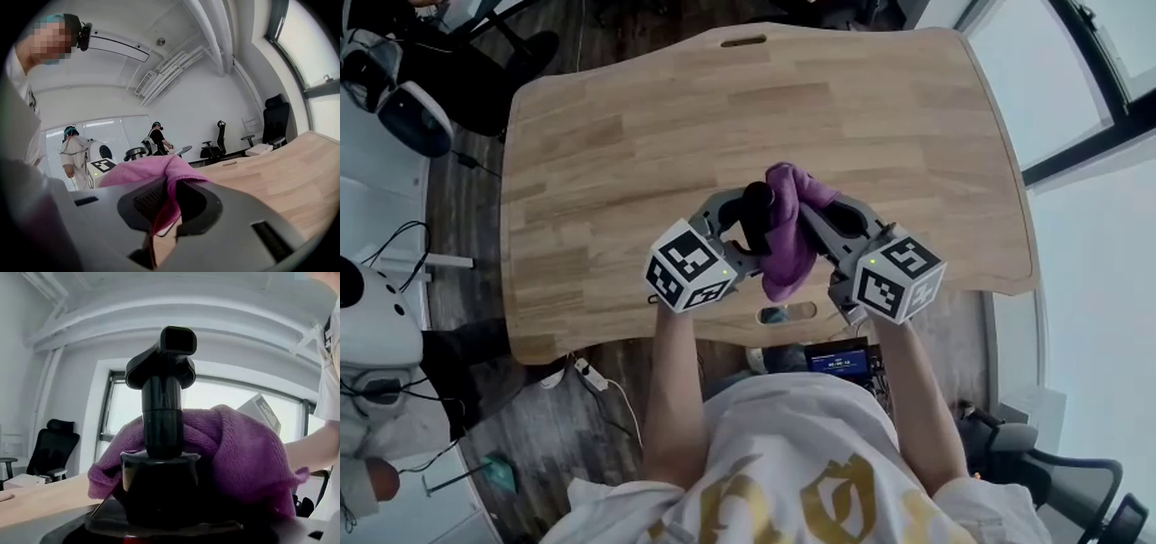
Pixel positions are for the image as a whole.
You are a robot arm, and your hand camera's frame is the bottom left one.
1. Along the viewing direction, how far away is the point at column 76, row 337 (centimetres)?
Somewhere near 119.6 centimetres.
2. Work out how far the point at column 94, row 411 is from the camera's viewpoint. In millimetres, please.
Around 1386 millimetres.
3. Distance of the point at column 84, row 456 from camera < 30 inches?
no
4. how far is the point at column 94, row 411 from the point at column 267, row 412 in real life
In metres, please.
About 1.600 metres, straight-line.
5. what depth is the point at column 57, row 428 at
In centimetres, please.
Its depth is about 109.6 centimetres.
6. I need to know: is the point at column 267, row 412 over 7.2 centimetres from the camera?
yes
